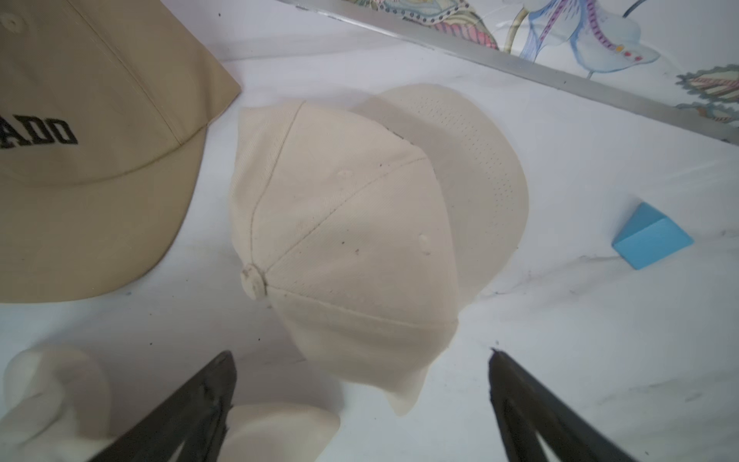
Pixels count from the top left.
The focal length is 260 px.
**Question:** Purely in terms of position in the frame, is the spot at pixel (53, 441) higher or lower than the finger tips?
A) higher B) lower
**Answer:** B)

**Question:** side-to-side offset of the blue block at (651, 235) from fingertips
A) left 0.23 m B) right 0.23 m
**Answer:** B)

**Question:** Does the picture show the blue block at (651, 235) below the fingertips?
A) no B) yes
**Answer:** A)

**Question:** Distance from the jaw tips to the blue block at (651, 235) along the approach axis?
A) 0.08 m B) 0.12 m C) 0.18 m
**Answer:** B)

